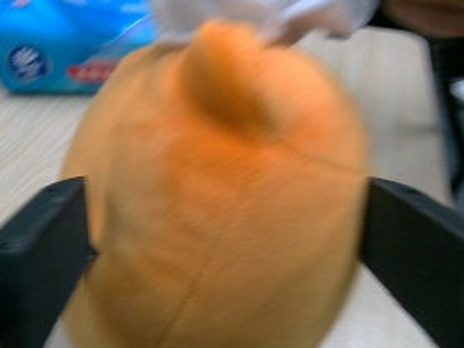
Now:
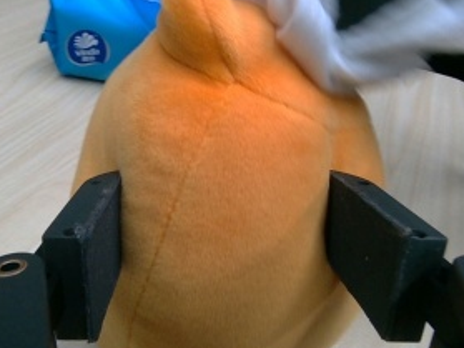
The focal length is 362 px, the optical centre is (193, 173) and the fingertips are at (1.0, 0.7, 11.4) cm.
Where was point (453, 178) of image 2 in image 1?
[404, 132]
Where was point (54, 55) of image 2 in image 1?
out of view
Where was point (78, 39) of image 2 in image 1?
[19, 54]
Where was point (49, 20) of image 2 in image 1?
out of view
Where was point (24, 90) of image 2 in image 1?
out of view
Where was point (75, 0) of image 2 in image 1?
[6, 17]
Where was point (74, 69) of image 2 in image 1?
[21, 84]
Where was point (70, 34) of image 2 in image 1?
[8, 51]
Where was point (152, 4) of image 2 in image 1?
[84, 8]
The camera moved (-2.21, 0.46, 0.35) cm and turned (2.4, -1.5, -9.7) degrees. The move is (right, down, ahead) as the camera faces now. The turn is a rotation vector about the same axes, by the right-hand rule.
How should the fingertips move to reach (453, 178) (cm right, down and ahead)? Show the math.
Match in image 1: (404, 132)
Lens distortion: small
Corrected for the turn = (404, 132) rotated by (-2.4, 1.5, 9.7) degrees = (419, 184)
Parallax in x = 419 - 453 = -34 px
Pixels from centre = 419 - 193 = 226 px
Depth = (focal length * move right - pixels from centre * move ahead) / parallax = (362 * (-2.21) - 226 * 0.35) / (-34) = (-800.02 - 79.1) / (-34) = -879.12 / (-34) = 25.9 cm
Right of the camera ≈ 18.8 cm
Down from the camera ≈ 0.4 cm
Offset = (right, down, depth) - fingertips = (18.8, 0.4, 25.9) - (1.0, 0.7, 11.4) = (17.8, -0.3, 14.5) cm
Would closing now pinch that exact spot? no
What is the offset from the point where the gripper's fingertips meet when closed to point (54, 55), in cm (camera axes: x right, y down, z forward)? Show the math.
Match in image 1: out of view, so can't triangulate
Depth ≈ 29.7 cm
Right of the camera = (x - centre x) * depth / focal length = (54 - 193) * 29.7 / 362 = -11.4 cm
Down from the camera = (y - centre y) * depth / focal length = (55 - 173) * 29.7 / 362 = -9.7 cm
Offset = (right, down, depth) - fingertips = (-11.4, -9.7, 29.7) - (1.0, 0.7, 11.4) = (-12.4, -10.4, 18.3) cm
Would closing now pinch that exact spot? no
